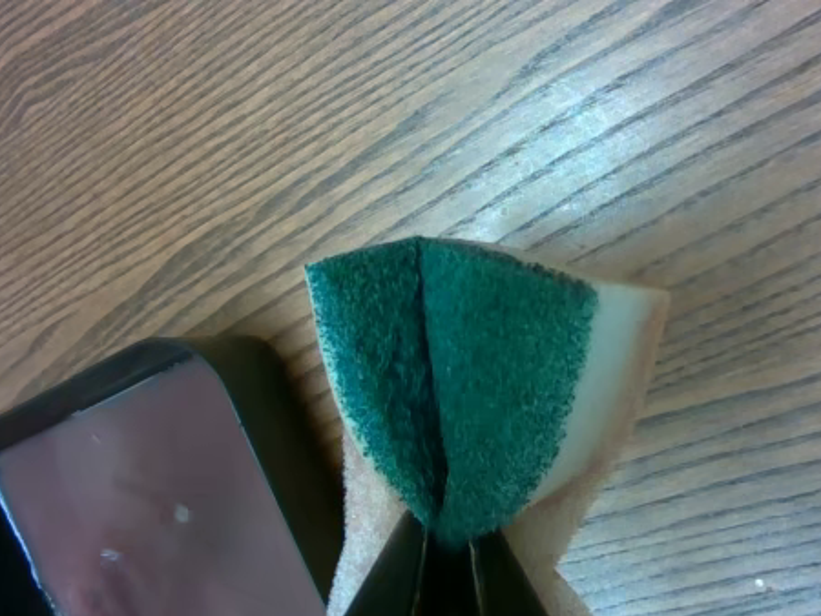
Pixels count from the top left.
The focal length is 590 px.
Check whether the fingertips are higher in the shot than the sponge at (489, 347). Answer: No.
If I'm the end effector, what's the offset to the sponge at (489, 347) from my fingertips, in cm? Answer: 0.7cm right, 3.2cm up, 0.6cm forward.
